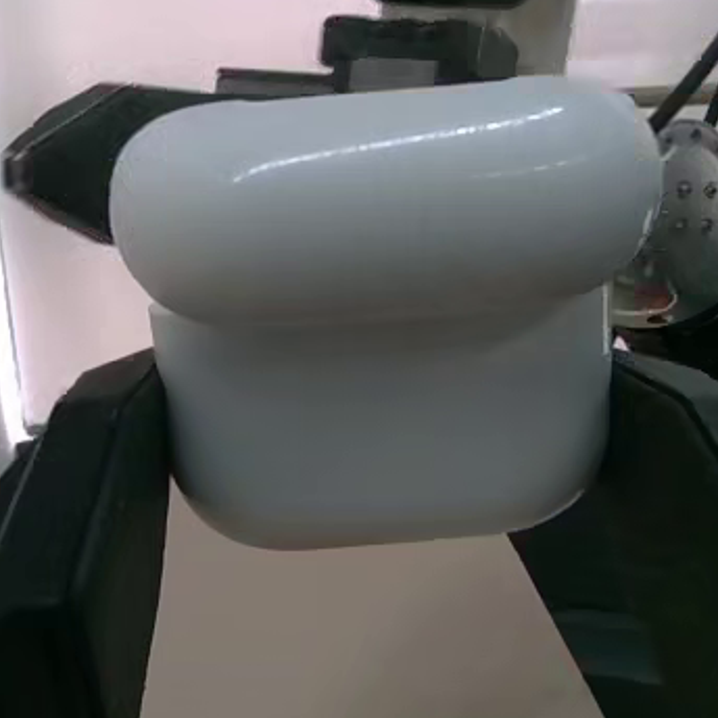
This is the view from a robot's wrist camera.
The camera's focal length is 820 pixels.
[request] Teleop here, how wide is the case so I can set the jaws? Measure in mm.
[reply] Approximately 49 mm.
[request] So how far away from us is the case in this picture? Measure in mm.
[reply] Approximately 87 mm.
